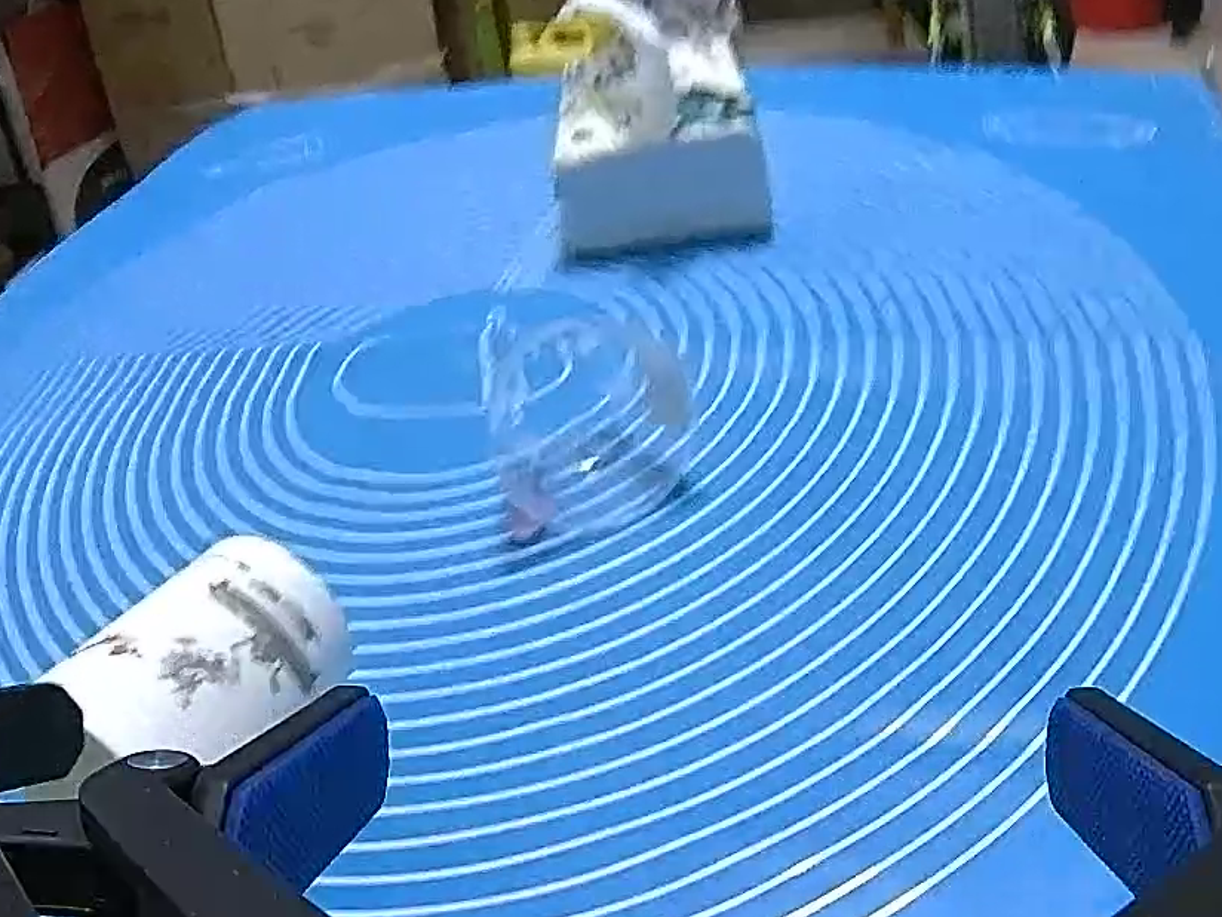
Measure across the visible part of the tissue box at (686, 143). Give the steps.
True size ≈ 8.6 cm
Edge pixels: (554, 159), (759, 135)
Apparent size = √((759 - 554)² + (159 - 135)²) = 206 px
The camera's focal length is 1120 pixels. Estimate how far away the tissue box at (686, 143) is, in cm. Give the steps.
Depth = focal length · true size / apparent size = 1120 · 8.6 / 206 = 46.8 cm
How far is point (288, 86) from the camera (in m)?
1.163
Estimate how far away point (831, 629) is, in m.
0.292
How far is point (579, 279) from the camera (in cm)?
46.3
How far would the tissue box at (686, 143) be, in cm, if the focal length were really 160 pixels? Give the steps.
Depth = focal length · true size / apparent size = 160 · 8.6 / 206 = 6.7 cm
